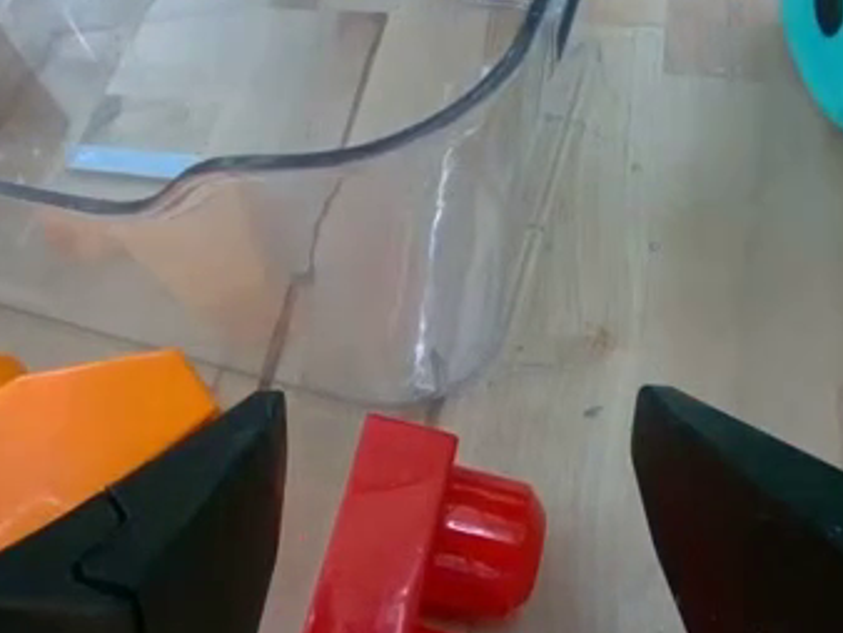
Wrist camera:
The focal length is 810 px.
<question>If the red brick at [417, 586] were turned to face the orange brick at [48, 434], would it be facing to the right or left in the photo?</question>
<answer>left</answer>
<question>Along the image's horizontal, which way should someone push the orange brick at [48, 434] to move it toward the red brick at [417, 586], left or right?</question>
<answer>right</answer>
